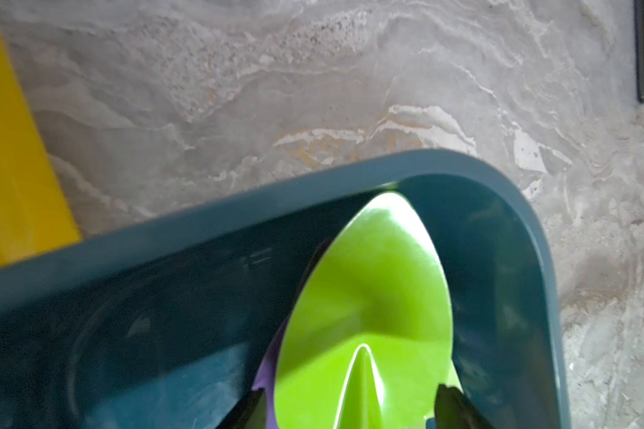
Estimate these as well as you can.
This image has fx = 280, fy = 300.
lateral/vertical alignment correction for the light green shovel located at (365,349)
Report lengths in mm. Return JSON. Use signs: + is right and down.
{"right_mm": 5, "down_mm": -3}
